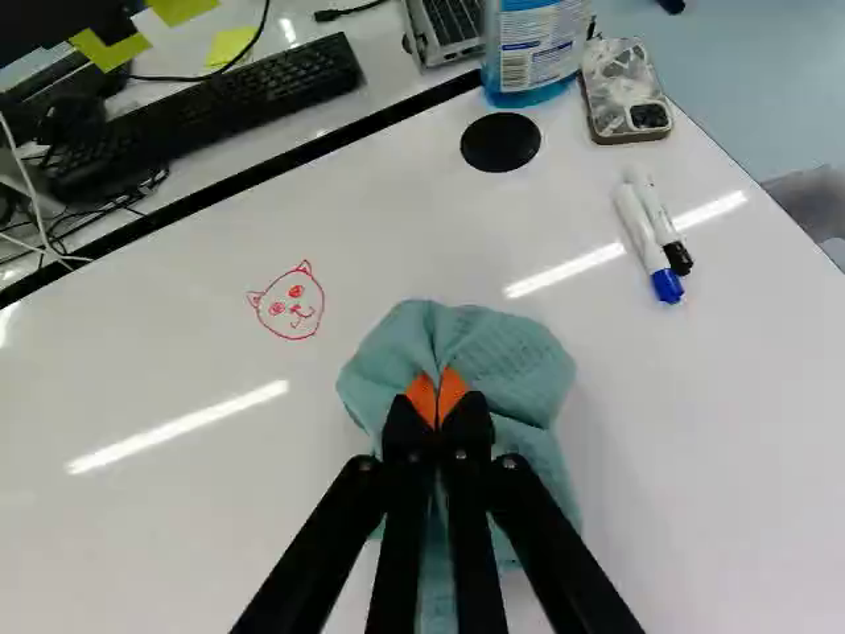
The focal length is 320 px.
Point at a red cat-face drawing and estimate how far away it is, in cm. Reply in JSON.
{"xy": [288, 309], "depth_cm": 32.9}
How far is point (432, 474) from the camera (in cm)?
12.8
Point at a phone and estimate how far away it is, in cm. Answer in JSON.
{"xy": [629, 111], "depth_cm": 33.4}
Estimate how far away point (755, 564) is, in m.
0.21
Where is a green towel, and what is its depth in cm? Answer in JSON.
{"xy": [506, 355], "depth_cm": 18.7}
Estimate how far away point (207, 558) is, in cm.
25.7
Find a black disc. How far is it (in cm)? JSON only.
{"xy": [499, 141], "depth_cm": 35.9}
